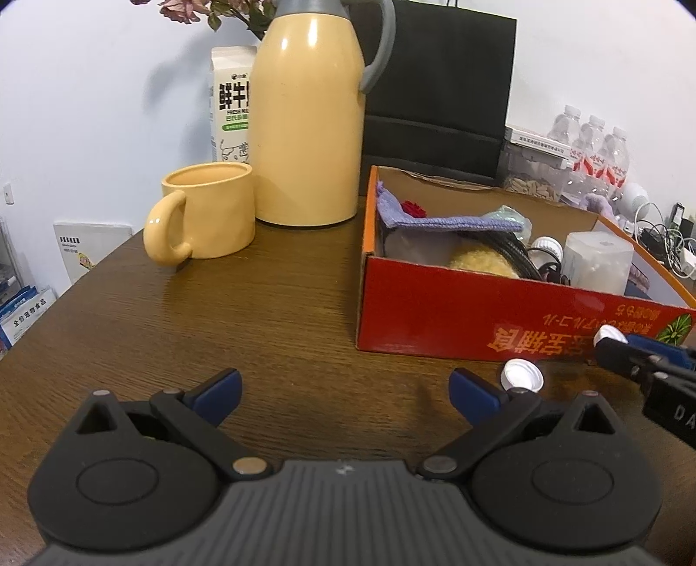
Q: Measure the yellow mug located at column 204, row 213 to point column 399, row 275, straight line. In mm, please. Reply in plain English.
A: About 196mm.
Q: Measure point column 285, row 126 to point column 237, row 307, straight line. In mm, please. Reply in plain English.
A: About 195mm.
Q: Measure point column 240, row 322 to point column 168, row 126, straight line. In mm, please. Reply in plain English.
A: About 601mm.
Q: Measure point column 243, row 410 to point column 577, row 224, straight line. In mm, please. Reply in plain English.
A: About 447mm.
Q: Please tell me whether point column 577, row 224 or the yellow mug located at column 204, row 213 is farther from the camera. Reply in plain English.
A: Point column 577, row 224, I'd say.
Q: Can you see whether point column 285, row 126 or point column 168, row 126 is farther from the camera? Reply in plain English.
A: Point column 168, row 126, I'd say.
